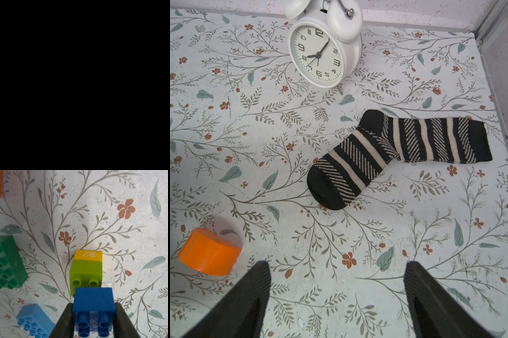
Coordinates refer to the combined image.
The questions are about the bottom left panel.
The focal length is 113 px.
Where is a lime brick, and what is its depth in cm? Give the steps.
Pixel: (86, 272)
Edge pixels: (69, 278), (102, 278)
Size in the image = 102 - 69 = 33 px
Real size ≈ 3.1 cm
Distance = focal length · real size / size in the image = 113 · 3.1 / 33 = 10.6 cm
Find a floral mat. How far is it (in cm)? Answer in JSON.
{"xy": [144, 188], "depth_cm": 10.0}
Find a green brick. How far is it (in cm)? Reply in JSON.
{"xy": [1, 262], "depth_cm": 12.3}
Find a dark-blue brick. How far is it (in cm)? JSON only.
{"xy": [93, 312], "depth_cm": 7.7}
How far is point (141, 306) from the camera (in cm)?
17.3
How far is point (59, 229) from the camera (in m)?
0.124
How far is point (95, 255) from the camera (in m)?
0.126
